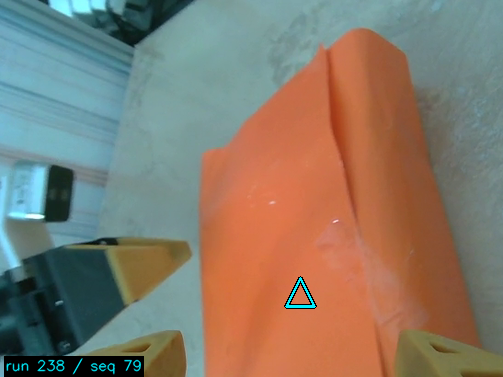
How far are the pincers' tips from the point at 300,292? 3.3 inches
